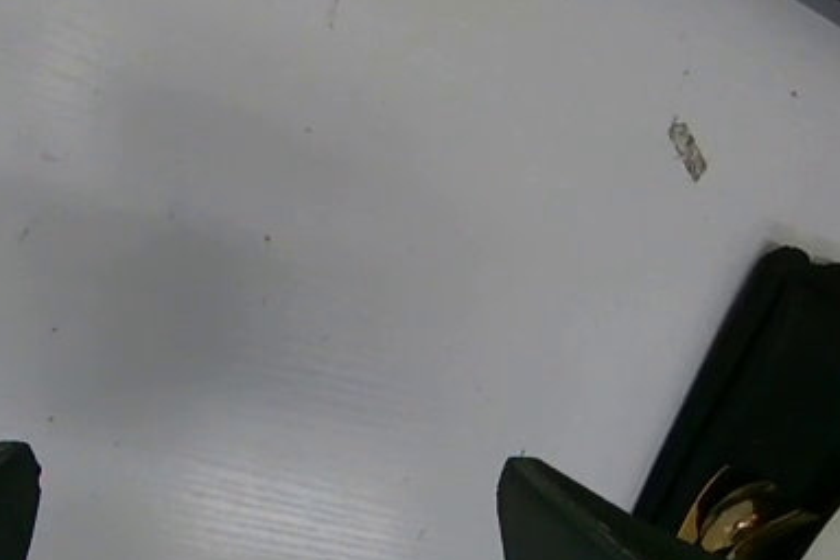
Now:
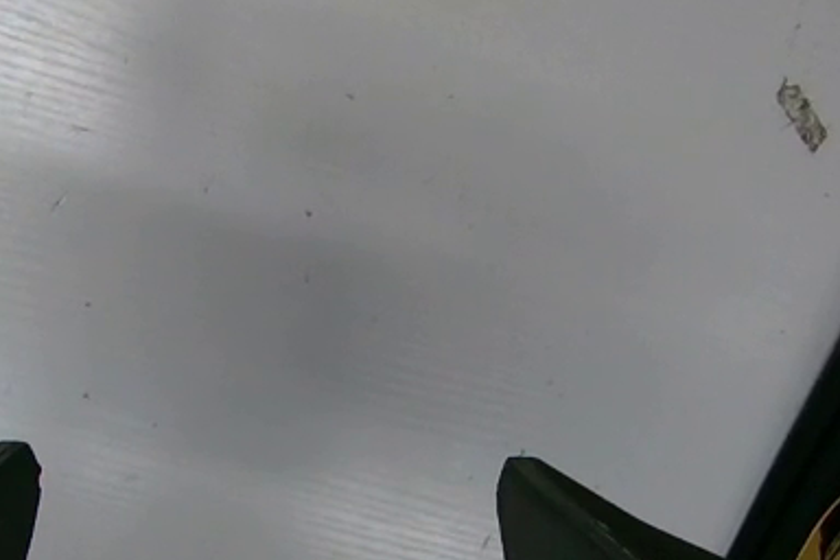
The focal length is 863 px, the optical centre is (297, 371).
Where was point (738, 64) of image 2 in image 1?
[637, 104]
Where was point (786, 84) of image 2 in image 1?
[676, 122]
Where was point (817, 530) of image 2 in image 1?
[695, 506]
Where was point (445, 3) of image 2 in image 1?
[392, 44]
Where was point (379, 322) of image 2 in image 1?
[328, 339]
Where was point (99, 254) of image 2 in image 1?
[65, 281]
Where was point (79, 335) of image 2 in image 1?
[44, 360]
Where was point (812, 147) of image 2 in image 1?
[695, 177]
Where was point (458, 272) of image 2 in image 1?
[399, 291]
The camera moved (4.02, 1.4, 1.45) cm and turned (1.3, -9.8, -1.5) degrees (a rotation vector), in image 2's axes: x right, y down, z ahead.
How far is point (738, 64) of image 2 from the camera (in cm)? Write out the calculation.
Match in image 1: (637, 104)
Lens distortion: small
With the camera's turn undone = (637, 104) rotated by (-1.3, 9.8, 1.5) degrees = (826, 114)
Shift in x = 826 - 738 = 88 px
Pixels from centre = 826 - 297 = 529 px
Depth = (focal length · move right - pixels from centre · move ahead) / shift = (863 · 4.02 - 529 · 1.45) / 88 = (3469.26 - 767.05) / 88 = 2702.21 / 88 = 30.7 cm
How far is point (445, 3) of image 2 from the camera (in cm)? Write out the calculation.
Match in image 1: (392, 44)
Lens distortion: small
With the camera's turn undone = (392, 44) rotated by (-1.3, 9.8, 1.5) degrees = (553, 60)
Shift in x = 553 - 445 = 108 px
Pixels from centre = 553 - 297 = 256 px
Depth = (focal length · move right - pixels from centre · move ahead) / shift = (863 · 4.02 - 256 · 1.45) / 108 = (3469.26 - 371.2) / 108 = 3098.06 / 108 = 28.7 cm
